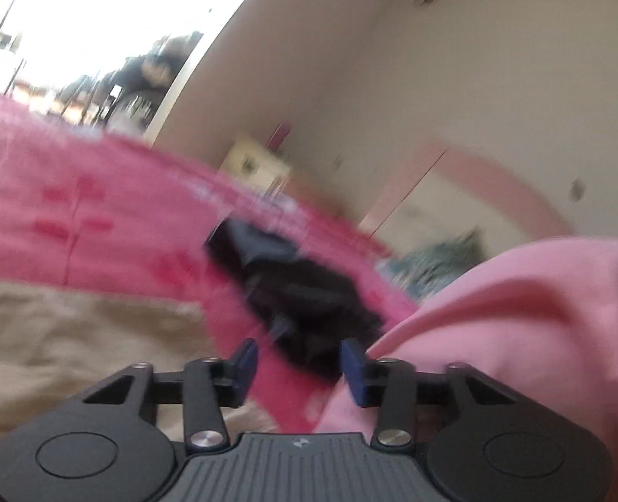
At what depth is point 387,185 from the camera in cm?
134.2

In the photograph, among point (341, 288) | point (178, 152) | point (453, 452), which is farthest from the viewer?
point (178, 152)

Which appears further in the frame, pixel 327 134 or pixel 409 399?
pixel 327 134

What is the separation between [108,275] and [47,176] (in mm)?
210

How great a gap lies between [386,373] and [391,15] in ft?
7.24

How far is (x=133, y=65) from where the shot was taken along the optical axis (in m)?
1.55

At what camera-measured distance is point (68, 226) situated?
0.27 metres

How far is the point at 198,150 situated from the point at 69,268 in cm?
153.7

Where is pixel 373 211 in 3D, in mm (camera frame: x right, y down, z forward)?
(277, -170, 1353)

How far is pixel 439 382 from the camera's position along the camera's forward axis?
0.252ft

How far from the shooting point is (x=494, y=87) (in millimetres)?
1108

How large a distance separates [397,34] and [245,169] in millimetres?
1220

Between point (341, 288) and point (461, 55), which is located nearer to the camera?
point (341, 288)

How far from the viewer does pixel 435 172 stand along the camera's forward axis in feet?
3.92

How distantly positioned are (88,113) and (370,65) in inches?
75.30

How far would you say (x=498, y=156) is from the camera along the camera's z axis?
105.8 centimetres

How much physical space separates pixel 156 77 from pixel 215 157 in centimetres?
70.6

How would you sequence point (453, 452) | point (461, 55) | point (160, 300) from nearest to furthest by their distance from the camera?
point (453, 452) → point (160, 300) → point (461, 55)

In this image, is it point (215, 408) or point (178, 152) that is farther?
point (178, 152)

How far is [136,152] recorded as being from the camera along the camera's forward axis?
570mm

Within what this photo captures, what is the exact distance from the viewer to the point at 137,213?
38.0cm

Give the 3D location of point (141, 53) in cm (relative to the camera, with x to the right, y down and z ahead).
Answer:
(-106.9, -130.2, 157.4)

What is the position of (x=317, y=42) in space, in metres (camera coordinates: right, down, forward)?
(0.057, -1.228, 1.595)
